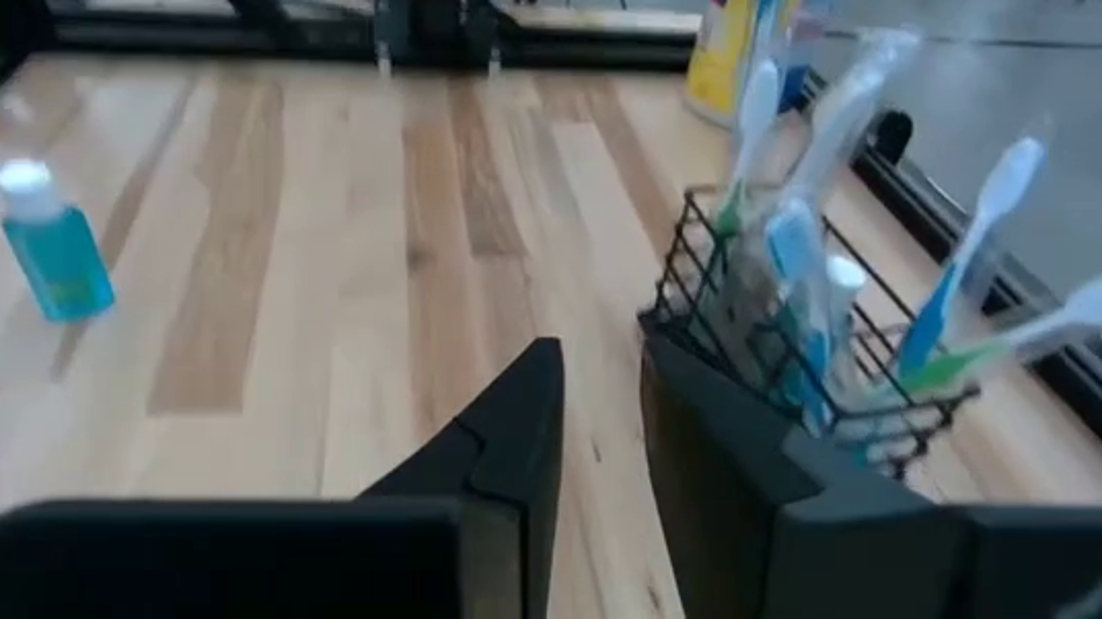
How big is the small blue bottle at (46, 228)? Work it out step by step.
Real size ≈ 9.4 cm
Edge pixels: (15, 160), (87, 317)
Size in the image = √((87 - 15)² + (317 - 160)²) = 173 px
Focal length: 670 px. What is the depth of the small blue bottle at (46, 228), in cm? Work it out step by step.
Distance = focal length × real size / size in the image = 670 × 9.4 / 173 = 36.4 cm
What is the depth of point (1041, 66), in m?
3.330
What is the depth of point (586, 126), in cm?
61.2
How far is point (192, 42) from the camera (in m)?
0.617
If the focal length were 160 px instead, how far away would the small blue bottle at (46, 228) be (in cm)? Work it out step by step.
Distance = focal length × real size / size in the image = 160 × 9.4 / 173 = 8.7 cm
